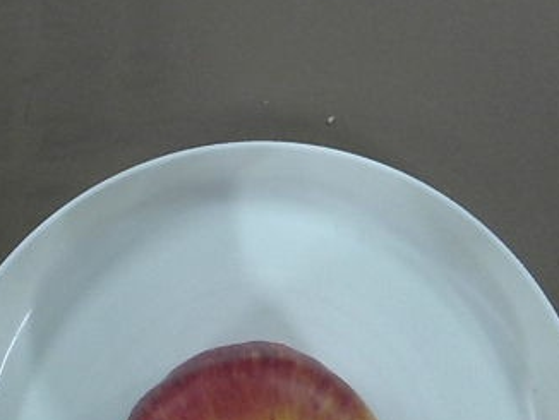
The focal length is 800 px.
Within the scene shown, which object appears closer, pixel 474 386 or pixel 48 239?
pixel 48 239

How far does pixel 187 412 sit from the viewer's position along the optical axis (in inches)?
7.09

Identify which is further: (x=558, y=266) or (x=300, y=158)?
(x=558, y=266)

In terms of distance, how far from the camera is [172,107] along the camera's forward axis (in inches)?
9.41

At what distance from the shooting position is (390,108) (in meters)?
0.246

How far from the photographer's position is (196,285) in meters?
0.234

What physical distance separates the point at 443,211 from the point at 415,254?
0.60 inches

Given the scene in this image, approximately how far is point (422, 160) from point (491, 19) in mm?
49

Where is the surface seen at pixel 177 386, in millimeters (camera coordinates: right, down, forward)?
(-24, 41, 185)

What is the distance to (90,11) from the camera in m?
0.238

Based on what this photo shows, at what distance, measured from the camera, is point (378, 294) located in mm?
238

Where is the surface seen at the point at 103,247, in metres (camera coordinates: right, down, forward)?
(-0.050, 0.011, 0.226)

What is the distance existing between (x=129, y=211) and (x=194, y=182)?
20mm

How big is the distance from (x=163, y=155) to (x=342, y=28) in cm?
6.7

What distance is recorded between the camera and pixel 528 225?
0.814 ft

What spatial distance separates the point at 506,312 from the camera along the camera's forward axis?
0.235 metres

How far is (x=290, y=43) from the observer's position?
0.243 metres

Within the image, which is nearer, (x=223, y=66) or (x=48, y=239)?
(x=48, y=239)

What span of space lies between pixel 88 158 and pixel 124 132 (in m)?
0.013

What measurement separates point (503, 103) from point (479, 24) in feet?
0.084

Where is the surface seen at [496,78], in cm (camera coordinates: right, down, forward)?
(6.6, -4.1, 24.9)
